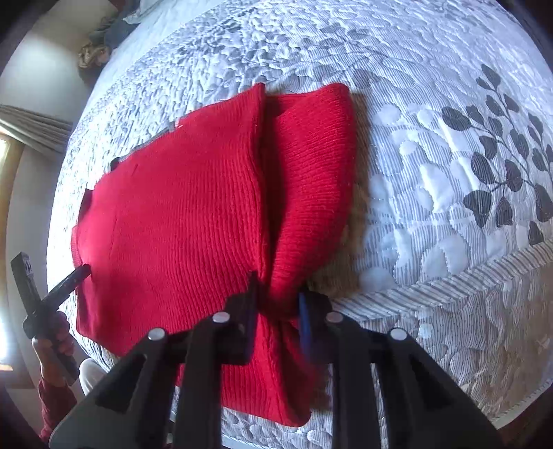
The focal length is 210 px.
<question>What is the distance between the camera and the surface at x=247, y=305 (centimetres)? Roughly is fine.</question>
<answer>9 centimetres.</answer>
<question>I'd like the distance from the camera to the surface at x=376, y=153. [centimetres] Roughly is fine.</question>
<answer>12 centimetres.</answer>
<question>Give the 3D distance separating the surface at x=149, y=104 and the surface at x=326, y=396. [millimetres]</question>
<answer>467 millimetres.</answer>
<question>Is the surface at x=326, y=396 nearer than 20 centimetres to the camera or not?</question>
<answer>Yes.</answer>
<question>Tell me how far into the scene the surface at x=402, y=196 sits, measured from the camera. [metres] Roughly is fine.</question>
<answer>0.11 metres.</answer>
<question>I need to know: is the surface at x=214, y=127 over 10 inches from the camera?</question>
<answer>No.</answer>
